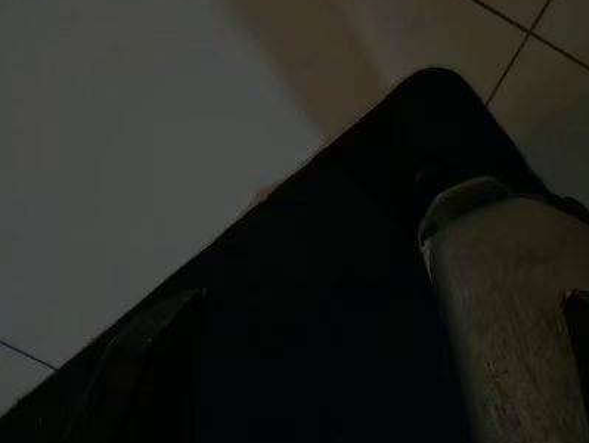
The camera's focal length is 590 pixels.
is the point at 186,149 further away than 90 centimeters from cam
Yes or no? no
If you measured straight from the point at 293,34 to the point at 521,68 with a ruler, what would you get? A rough figure will do. Tell me briefly. About 22 centimeters.
I want to know how far the point at 515,108 is from the camera. A rough figure will do. Tell me briefly. Roughly 57 centimeters.
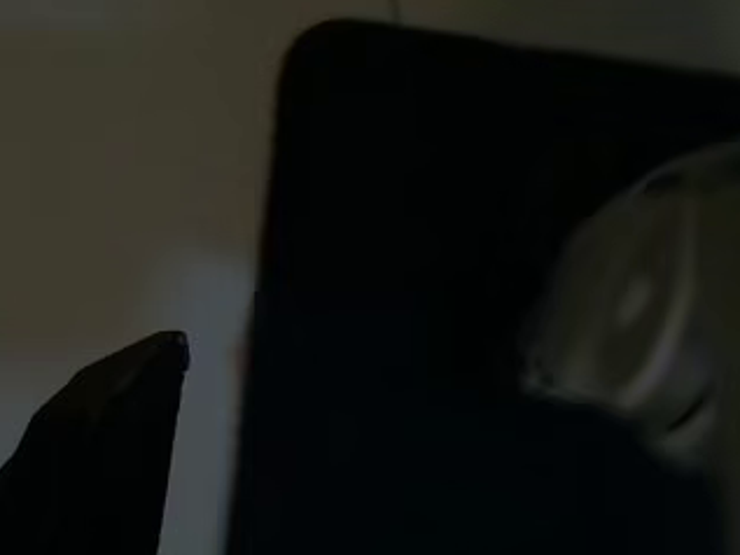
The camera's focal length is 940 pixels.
is the point at 257,213 further away than 100 centimeters from cam
Yes or no? no
If you measured straight from the point at 257,213 to the point at 213,504 with a ruler, what would you get? A rough figure will do. Tell me briefly. About 20 centimeters.
I want to know how far the point at 211,413 is from the camera. A rough figure will do. Tell me briefly. Roughly 60 centimeters.
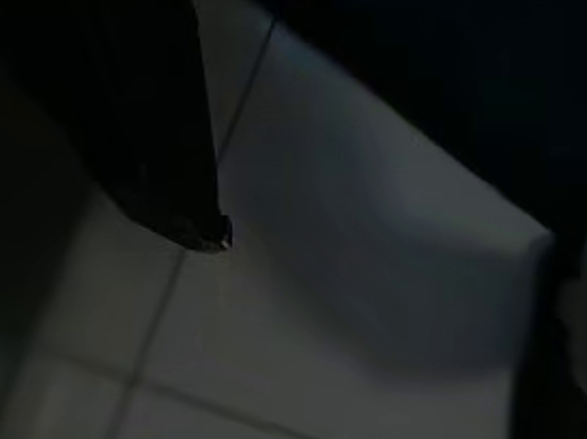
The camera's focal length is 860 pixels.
is the point at 246,381 further away than 20 centimeters from cam
Yes or no? yes
If you measured straight from the point at 360,425 to the point at 250,140 with a ruler, what would you get? A rough figure will do. Tell me briefly. About 23 centimeters.
I want to know how far the point at 276,418 is from the camera. A rough figure will do. Tell me briefly. Roughly 60 centimeters.
